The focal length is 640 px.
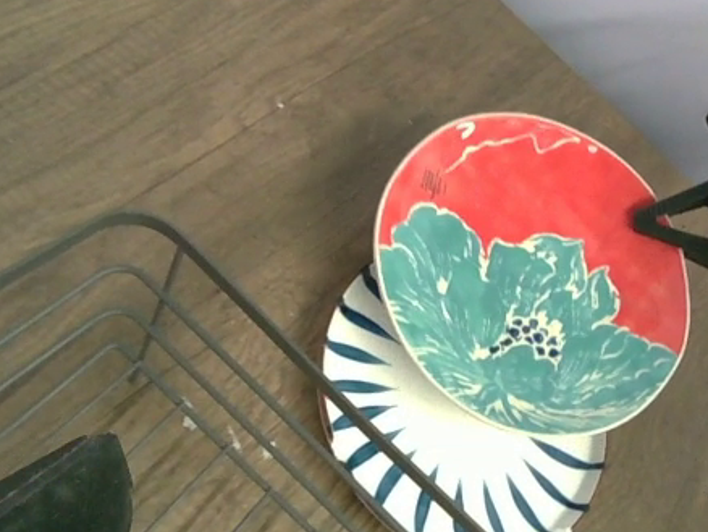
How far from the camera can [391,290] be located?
0.367 m

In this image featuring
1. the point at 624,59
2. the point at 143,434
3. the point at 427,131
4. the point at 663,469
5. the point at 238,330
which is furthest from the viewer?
the point at 624,59

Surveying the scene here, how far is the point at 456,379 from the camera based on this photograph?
36.1 cm

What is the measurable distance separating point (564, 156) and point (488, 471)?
216mm

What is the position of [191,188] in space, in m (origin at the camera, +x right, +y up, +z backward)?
(-0.100, 0.049, -0.403)

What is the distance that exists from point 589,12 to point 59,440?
60.3cm

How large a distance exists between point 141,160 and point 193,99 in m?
0.063

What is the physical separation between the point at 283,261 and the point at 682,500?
0.325 m

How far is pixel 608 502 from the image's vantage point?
409 millimetres

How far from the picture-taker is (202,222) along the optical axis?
0.396m

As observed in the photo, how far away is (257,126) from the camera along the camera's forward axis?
44.2 centimetres

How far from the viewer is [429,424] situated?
0.380 meters

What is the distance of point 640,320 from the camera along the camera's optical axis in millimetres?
401

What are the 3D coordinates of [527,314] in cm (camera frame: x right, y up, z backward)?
(11.1, -3.1, -39.7)

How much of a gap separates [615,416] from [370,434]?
18.6 centimetres

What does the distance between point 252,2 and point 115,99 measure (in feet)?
0.483

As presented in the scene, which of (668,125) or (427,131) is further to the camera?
(668,125)

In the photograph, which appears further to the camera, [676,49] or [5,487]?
[676,49]

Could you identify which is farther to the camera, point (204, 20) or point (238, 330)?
point (204, 20)

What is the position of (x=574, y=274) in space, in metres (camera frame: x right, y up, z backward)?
(0.148, -0.005, -0.412)

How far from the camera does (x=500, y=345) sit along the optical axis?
1.265ft

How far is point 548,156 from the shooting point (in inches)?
16.83

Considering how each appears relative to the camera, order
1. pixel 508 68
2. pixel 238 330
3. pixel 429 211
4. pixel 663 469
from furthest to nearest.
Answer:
pixel 508 68, pixel 663 469, pixel 429 211, pixel 238 330
